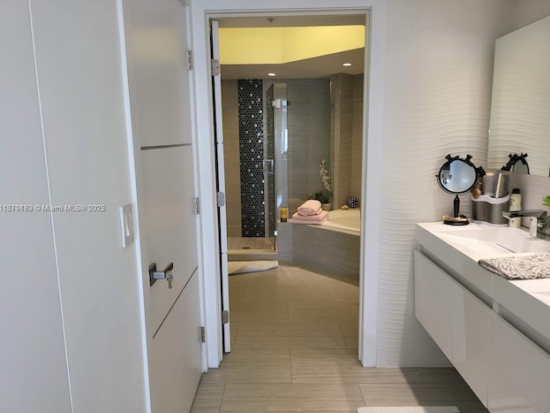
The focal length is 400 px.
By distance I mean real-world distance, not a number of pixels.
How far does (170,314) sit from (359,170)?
11.8 feet

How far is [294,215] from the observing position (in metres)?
4.58

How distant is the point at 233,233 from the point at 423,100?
3.65 metres

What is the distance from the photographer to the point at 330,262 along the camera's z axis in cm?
421

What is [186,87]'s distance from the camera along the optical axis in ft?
7.03

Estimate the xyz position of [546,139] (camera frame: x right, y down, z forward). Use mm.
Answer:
(1217, -300, 1815)

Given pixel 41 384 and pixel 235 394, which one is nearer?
pixel 41 384

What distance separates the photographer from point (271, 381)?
239 centimetres

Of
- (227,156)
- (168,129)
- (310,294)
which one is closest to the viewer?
(168,129)

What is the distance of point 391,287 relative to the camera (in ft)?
8.08

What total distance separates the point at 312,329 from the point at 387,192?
125cm

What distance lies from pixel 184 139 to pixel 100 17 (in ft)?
3.16

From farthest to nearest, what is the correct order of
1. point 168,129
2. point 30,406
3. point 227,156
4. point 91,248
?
point 227,156 → point 168,129 → point 91,248 → point 30,406

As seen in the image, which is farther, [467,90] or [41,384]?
[467,90]

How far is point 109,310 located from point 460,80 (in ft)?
6.87

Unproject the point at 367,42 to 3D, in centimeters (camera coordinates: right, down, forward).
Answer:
(51, -91, 224)

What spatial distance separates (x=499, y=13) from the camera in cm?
219

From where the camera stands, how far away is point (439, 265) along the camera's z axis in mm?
2103

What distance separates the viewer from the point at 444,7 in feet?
7.12

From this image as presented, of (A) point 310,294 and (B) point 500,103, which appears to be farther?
(A) point 310,294

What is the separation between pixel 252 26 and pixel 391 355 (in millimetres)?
2210

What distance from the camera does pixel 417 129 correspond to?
2.27 m

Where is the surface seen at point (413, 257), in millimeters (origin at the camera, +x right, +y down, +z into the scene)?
(824, 305, 2406)
